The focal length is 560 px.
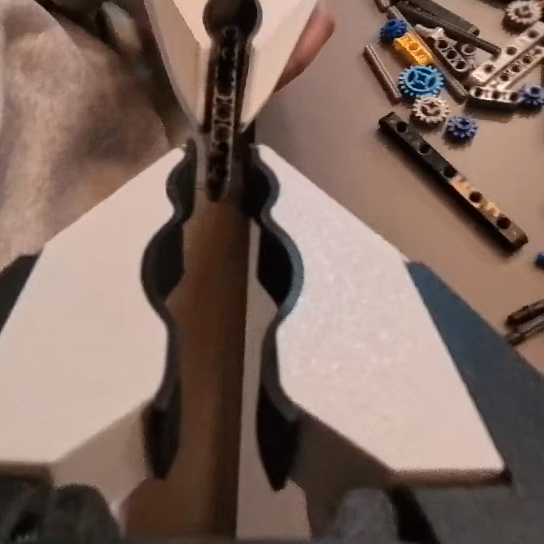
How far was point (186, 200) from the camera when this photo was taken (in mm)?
118

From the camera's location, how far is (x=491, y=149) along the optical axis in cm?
27.4

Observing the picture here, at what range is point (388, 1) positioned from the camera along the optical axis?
0.311 metres

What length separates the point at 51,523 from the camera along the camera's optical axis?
61 mm

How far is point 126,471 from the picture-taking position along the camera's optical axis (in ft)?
0.240

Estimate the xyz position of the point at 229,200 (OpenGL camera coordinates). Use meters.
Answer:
(-0.023, 0.038, -0.278)

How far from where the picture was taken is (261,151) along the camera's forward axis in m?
0.124

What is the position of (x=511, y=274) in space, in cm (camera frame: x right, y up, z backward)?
(10.0, 0.2, -25.3)

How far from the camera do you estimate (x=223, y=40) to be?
175 millimetres

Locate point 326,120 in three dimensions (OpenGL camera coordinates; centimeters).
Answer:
(2.6, 8.1, -28.6)

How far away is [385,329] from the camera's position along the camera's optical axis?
8.5 centimetres

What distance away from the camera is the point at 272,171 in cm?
11.7
